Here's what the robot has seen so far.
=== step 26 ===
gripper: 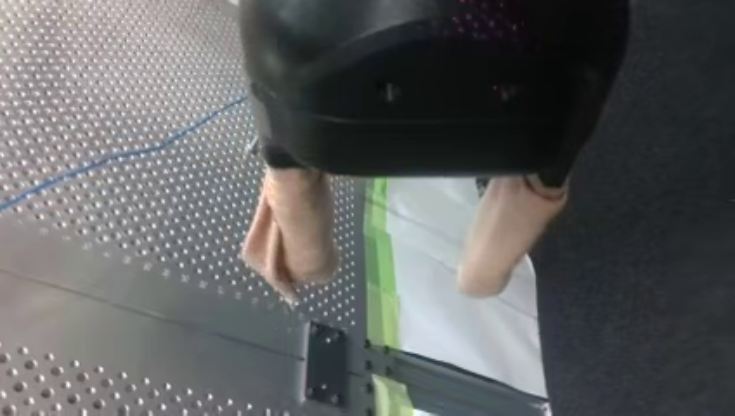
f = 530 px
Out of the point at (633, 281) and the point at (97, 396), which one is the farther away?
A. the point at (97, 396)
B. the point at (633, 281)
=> B
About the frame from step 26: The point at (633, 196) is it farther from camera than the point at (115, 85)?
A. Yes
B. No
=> A
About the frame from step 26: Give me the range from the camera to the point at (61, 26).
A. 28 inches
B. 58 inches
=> A
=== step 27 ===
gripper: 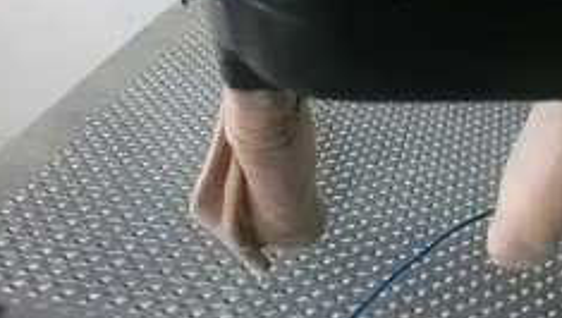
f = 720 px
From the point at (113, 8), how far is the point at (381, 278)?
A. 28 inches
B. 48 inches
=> B
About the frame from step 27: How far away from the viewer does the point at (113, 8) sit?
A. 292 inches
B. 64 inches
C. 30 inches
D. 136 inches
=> B
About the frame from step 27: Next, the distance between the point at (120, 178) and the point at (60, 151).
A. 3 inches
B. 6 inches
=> A
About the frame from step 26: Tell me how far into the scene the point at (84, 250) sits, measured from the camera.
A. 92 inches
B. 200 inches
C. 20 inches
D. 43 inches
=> C
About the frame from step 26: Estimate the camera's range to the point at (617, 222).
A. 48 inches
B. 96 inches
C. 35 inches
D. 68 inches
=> C
